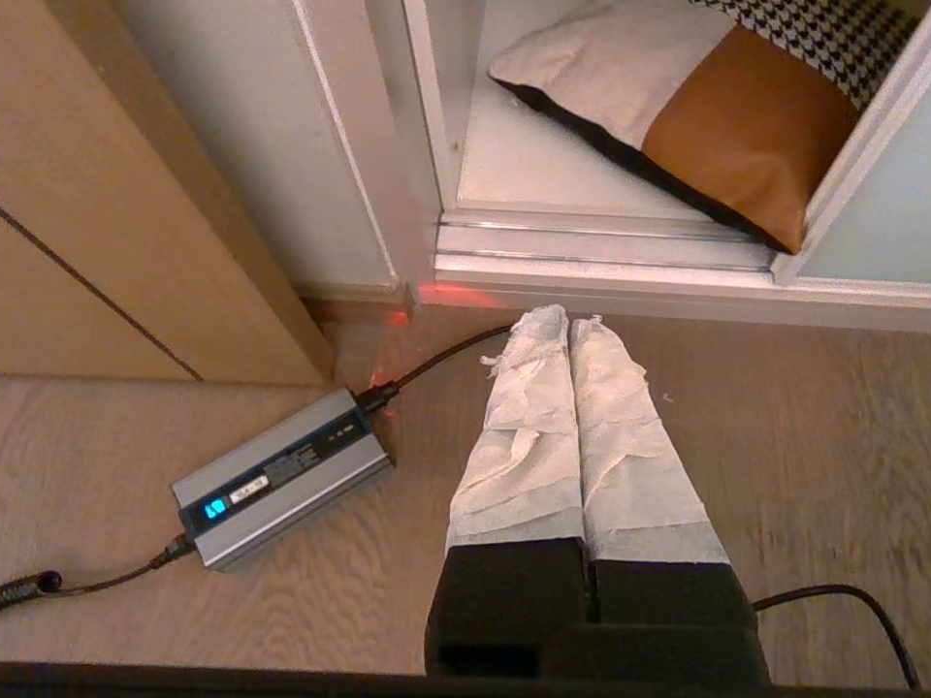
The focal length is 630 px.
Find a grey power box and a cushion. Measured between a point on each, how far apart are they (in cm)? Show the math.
Grey power box: pixel (317, 454), depth: about 67.3 cm
Cushion: pixel (714, 90), depth: about 67.1 cm
Gap in the image plane: about 57.6 cm
Depth gap = 67.3 - 67.1 = 0.2 cm
Straight-line distance = sqrt(gap in the image plane^2 + depth gap^2) = sqrt(57.6^2 + 0.2^2) = 57.6 cm
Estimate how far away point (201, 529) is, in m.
0.641
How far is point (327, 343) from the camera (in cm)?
73.7
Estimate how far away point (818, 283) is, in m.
0.728
